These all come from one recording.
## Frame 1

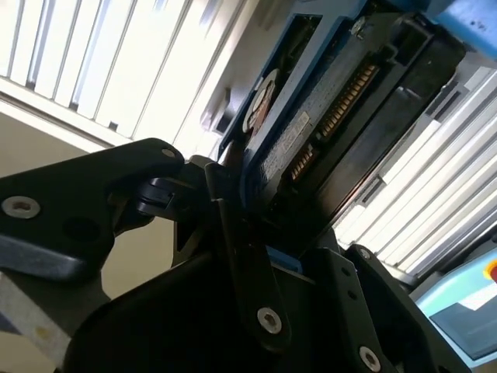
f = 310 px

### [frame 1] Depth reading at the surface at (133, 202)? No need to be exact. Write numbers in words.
Ten centimetres

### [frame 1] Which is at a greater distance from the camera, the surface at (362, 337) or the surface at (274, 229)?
The surface at (274, 229)

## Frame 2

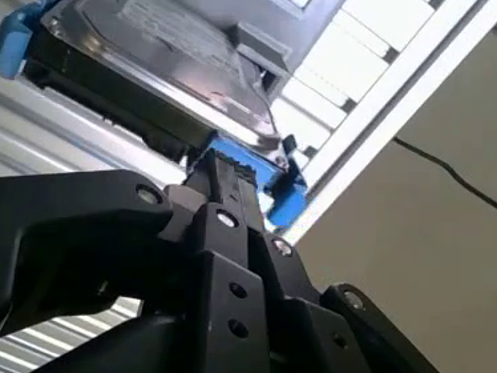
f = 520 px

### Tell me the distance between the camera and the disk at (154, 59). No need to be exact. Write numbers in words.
Nineteen centimetres

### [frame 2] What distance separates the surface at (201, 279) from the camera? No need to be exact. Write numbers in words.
Nine centimetres

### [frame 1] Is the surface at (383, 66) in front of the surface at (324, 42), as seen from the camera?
Yes

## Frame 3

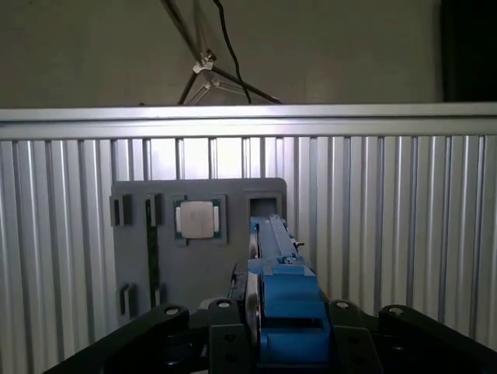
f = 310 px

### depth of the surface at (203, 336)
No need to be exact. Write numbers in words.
Ten centimetres

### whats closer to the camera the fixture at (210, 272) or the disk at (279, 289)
The disk

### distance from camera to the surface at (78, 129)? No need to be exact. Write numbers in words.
Thirty-six centimetres

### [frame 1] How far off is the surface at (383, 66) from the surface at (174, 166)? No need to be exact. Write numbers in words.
Seven centimetres

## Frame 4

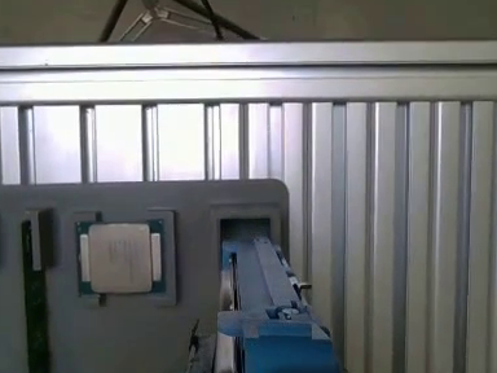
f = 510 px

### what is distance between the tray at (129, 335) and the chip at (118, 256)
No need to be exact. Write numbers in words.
Five centimetres

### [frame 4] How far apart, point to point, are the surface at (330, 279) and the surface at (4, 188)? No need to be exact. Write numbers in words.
Twenty-two centimetres

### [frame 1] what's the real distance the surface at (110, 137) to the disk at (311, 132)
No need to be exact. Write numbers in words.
Twenty-eight centimetres

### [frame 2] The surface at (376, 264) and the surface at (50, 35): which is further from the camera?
The surface at (376, 264)

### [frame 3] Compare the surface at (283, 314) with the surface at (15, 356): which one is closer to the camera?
The surface at (283, 314)

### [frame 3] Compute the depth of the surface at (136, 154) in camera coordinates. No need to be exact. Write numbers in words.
Thirty-six centimetres

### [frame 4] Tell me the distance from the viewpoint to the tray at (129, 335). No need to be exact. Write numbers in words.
Thirty-two centimetres

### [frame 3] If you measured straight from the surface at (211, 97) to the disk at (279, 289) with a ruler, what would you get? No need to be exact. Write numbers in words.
One hundred two centimetres

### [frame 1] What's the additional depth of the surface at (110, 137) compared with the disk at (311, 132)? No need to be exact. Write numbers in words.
Twenty-two centimetres

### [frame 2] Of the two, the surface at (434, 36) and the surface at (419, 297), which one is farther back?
The surface at (419, 297)

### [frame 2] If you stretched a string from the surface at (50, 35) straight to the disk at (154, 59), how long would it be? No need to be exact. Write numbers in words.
Four centimetres

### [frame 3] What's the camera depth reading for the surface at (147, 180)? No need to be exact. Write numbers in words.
Thirty-seven centimetres

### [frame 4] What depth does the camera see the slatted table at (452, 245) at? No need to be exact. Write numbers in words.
Thirty-three centimetres

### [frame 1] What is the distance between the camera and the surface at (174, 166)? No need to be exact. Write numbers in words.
Ten centimetres

